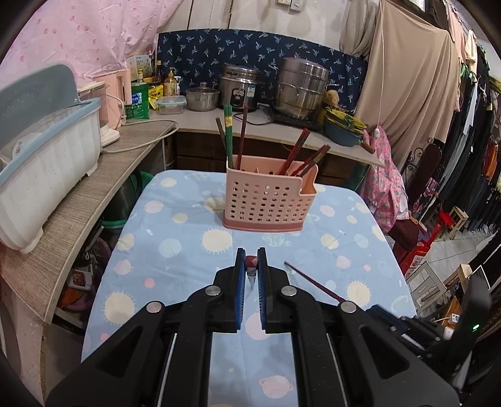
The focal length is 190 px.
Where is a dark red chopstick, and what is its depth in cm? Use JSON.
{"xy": [326, 290], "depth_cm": 32.3}
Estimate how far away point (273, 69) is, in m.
1.025
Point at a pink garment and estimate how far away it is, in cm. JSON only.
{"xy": [381, 188], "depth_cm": 93.1}
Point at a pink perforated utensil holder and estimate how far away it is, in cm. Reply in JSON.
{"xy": [261, 201], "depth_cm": 36.9}
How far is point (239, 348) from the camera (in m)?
0.231
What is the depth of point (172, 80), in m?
0.919
